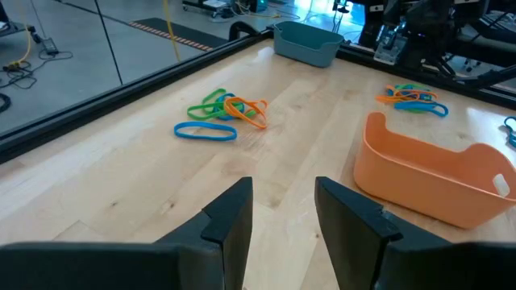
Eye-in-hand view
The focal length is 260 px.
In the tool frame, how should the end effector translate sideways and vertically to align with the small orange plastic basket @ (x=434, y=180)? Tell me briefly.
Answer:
Shift 15.2 centimetres right and 5.6 centimetres down.
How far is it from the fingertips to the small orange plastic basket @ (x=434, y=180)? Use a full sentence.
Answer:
Distance from the claw tips to the small orange plastic basket @ (x=434, y=180) is estimated at 20.2 centimetres.
